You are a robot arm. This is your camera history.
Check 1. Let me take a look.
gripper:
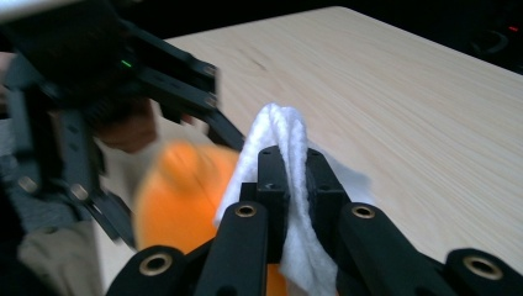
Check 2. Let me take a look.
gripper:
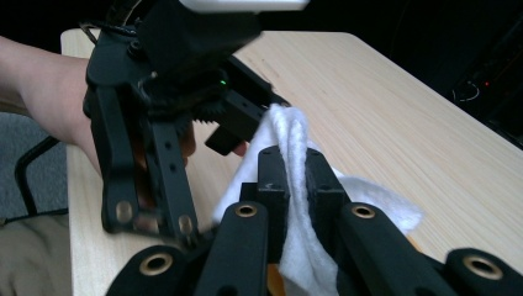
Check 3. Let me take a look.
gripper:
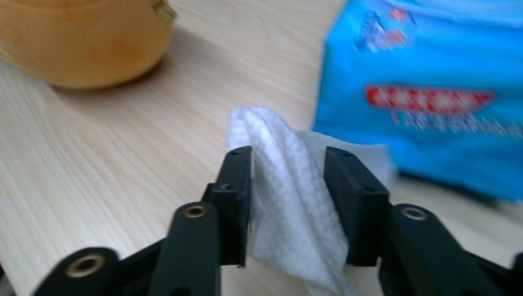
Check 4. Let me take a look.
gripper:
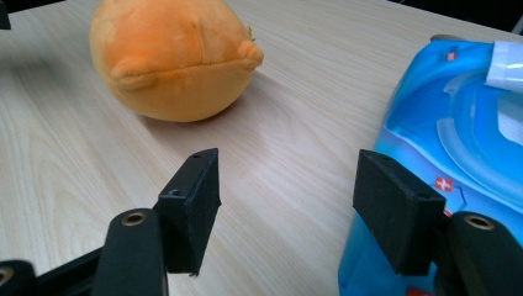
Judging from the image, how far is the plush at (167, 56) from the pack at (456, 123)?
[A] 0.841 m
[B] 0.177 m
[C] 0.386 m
B
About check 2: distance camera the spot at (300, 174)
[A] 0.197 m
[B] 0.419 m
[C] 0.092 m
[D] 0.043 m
C
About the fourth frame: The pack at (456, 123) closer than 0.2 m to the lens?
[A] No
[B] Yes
B
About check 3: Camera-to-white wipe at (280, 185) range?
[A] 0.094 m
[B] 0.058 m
A
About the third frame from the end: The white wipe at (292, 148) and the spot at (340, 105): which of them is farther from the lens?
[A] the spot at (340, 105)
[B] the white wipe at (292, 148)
A
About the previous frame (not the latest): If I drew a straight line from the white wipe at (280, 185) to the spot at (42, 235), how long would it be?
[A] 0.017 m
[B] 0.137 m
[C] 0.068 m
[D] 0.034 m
B
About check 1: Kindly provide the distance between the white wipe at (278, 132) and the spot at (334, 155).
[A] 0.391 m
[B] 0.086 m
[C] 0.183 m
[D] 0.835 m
C
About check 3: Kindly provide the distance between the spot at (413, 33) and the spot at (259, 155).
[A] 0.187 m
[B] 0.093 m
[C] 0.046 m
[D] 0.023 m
B
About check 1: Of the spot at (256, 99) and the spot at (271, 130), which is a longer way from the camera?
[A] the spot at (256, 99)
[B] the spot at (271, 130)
A
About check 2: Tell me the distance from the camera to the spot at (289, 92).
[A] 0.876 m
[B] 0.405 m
B
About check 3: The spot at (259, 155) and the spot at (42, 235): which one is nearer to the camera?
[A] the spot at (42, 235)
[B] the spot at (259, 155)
B
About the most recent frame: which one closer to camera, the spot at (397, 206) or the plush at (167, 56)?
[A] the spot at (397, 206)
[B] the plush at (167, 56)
A
